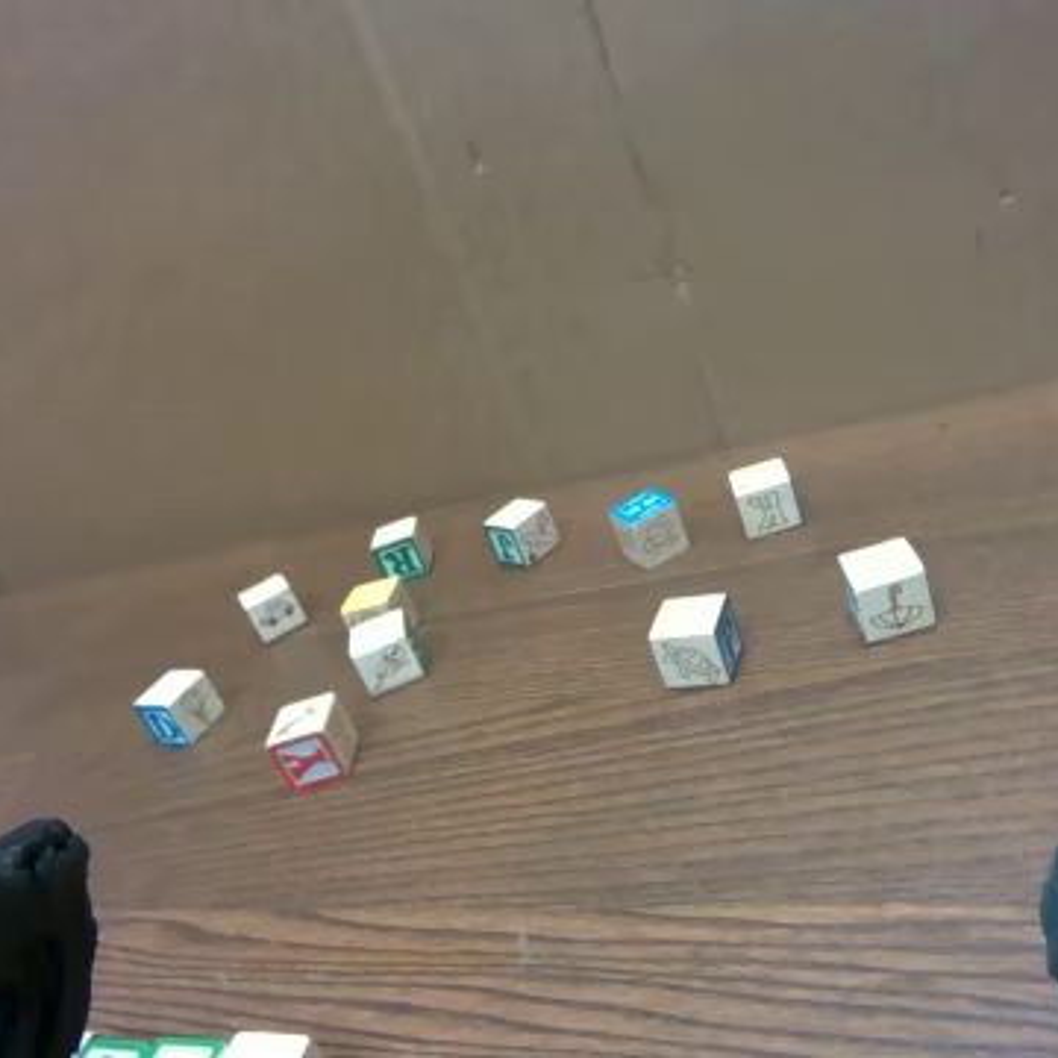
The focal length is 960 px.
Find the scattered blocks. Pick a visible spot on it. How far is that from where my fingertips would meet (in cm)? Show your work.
Where the fingertips would meet: at (589, 875), depth ≈ 9.5 cm
Scattered blocks: at (689, 639), depth ≈ 40.8 cm
Forward = object depth - fingertip depth = 40.8 - 9.5 = 31.3 cm
Right of the fingertips ≈ 4.2 cm
Down from the fingertips ≈ 1.4 cm
Straight-line distance = √(forward² + right² + down²) = √(31.3² + 4.2² + 1.4²) = 31.6 cm
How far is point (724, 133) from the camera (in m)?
0.543
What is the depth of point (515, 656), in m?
0.496
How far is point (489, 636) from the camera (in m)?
0.525
